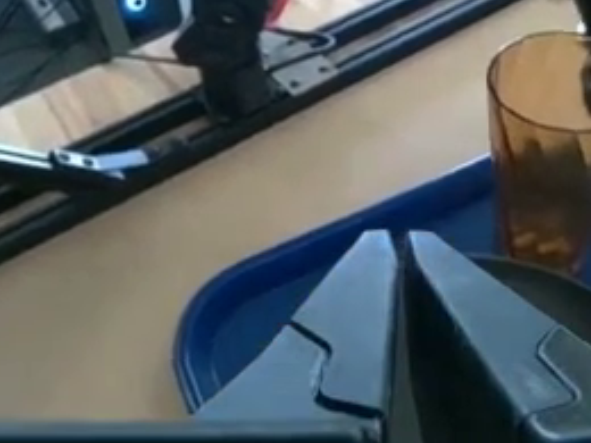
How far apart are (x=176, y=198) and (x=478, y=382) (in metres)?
0.556

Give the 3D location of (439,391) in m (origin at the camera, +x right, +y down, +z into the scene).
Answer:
(0.017, 0.019, 0.086)

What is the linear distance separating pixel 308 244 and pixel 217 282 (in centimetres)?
7.1

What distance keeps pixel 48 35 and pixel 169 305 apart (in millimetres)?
1552

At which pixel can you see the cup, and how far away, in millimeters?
(555, 173), 429 millimeters

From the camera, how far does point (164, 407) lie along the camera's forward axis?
1.619 ft

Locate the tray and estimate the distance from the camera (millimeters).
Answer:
(244,319), 532 millimeters

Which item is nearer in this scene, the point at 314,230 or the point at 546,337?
the point at 546,337

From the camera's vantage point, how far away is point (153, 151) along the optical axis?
629mm

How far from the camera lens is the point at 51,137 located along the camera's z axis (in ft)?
2.229

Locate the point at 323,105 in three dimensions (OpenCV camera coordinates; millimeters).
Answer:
(26, -106, 666)

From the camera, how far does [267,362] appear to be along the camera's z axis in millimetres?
69

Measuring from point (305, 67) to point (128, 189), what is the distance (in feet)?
0.640

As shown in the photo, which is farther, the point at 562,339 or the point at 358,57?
the point at 358,57

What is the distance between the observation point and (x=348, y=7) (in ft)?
2.441

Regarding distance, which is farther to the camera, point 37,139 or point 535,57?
point 37,139

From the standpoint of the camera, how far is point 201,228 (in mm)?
590

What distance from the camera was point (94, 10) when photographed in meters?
1.657

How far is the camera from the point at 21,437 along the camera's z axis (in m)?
0.036
